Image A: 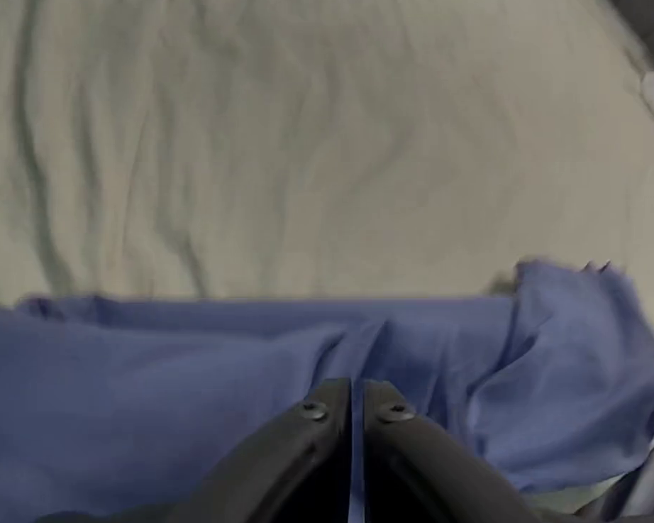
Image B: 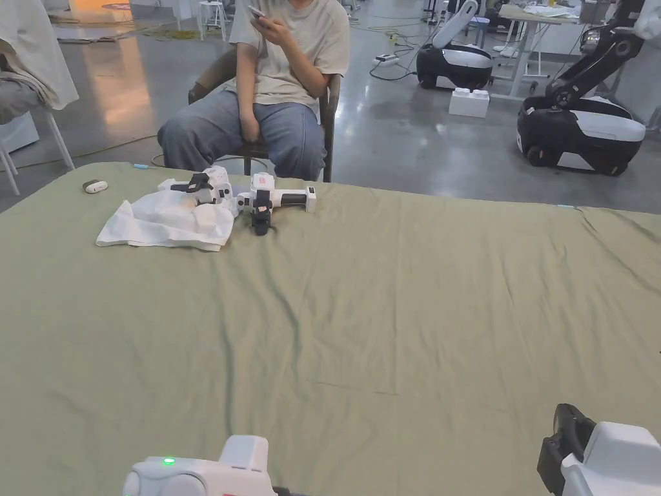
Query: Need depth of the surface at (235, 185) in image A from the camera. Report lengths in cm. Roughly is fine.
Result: 21
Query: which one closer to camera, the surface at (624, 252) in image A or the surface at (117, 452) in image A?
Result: surface at (117, 452) in image A
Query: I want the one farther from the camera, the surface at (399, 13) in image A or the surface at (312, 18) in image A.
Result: surface at (399, 13) in image A
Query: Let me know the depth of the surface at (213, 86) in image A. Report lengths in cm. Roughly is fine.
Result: 22
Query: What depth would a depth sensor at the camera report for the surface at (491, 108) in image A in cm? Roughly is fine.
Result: 32
